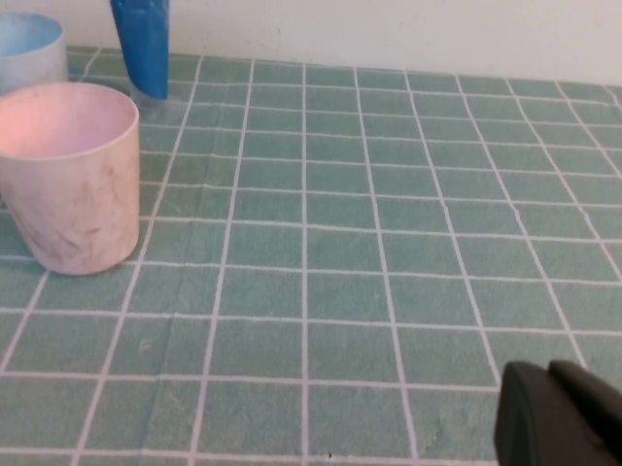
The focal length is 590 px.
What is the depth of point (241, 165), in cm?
40.2
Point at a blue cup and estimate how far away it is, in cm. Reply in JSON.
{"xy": [141, 19], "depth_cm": 39.9}
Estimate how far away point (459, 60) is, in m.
0.545
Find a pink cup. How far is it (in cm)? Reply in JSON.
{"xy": [63, 165], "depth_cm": 26.5}
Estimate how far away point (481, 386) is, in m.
0.282
